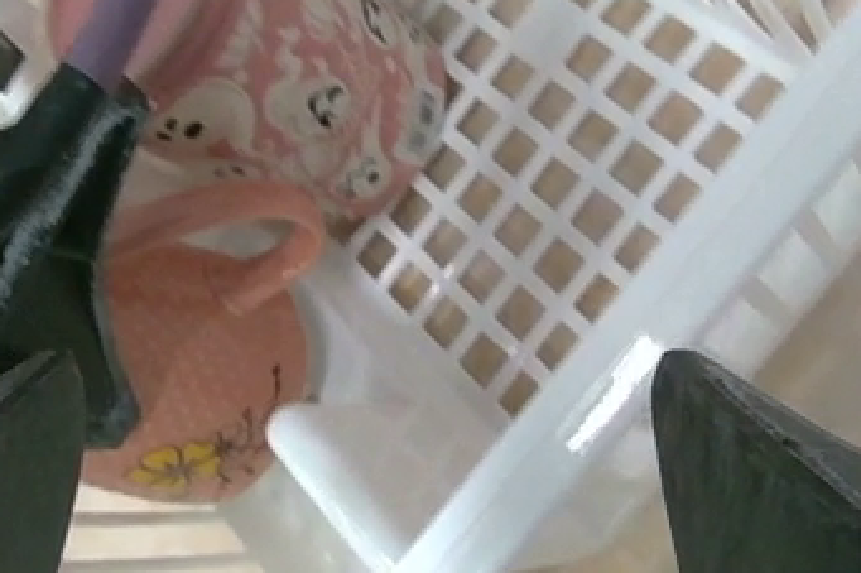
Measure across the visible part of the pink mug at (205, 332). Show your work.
Real span ≈ 9.0 cm
Opposite edges: (191, 500), (219, 185)
Span in pixels = √((219 - 191)² + (500 - 185)²) = 316 px
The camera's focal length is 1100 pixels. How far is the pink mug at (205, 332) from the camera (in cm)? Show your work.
Distance = focal length · real span / span in pixels = 1100 · 9.0 / 316 = 31.3 cm
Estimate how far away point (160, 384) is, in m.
0.298
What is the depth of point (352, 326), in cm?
37.0
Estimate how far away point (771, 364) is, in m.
0.323
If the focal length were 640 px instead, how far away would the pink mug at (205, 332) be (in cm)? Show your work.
Distance = focal length · real span / span in pixels = 640 · 9.0 / 316 = 18.2 cm
